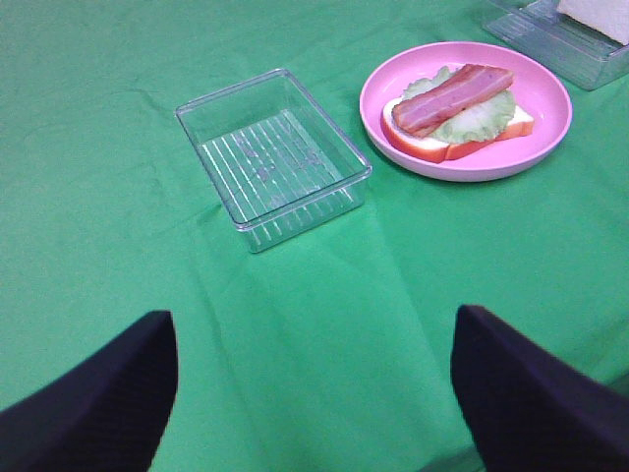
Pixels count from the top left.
Input: The gripper must shift which way to line up with the bread slice at pixel 430,149, left or right?
Output: right
Input: Teleop check — nudging the hand 70cm forward, would it still be short of the bread slice at pixel 430,149? Return a boolean.
Output: False
